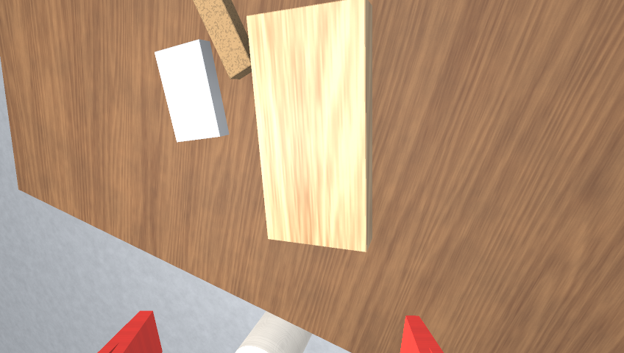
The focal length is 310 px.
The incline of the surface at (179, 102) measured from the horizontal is 0 degrees.
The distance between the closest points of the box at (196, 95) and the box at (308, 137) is 2.4 inches.
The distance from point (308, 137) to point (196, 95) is 6.0 inches.
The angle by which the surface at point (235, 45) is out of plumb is 90 degrees.
